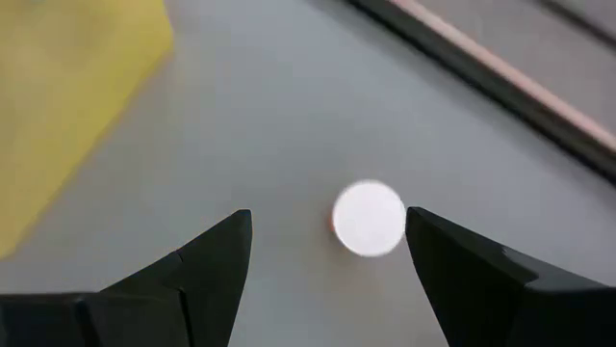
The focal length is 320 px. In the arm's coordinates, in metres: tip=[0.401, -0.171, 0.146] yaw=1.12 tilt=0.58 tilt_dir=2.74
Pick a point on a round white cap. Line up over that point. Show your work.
Round white cap: at (369, 215)
Going straight down, the gripper lands at: (324, 235)
Error right in the picture ≈ 0.026 m
Error up in the picture ≈ 0.011 m
Picture right, in the arm's axes = (cos(yaw), sin(yaw)) = (cos(1.12), sin(1.12)) = (0.436, 0.900)
Picture up, in the arm's axes = (-sin(yaw), cos(yaw)) = (-0.900, 0.436)
Move = error right · picture right + error up · picture up = 0.026 · (0.436, 0.900) + 0.011 · (-0.900, 0.436) = (0.001, 0.028) m
Target = tip + move = (0.401, -0.171) + (0.001, 0.028) = (0.402, -0.143) m
Distance to move = √(0.001² + 0.028²) = 0.028 m
Lined up before the move (within 0.02 m)? 0.028 ≥ 0.02, so no
